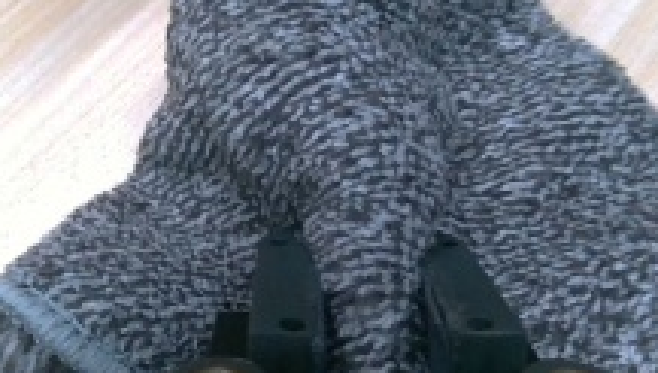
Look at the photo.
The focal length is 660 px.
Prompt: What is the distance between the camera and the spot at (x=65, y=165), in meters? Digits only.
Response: 0.134

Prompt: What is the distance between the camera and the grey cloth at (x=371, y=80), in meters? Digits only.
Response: 0.109

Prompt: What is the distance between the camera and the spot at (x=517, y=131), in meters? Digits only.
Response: 0.124

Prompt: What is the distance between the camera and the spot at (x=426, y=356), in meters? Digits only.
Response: 0.086

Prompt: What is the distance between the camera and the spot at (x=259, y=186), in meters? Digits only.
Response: 0.107

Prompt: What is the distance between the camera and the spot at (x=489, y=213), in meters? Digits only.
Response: 0.115

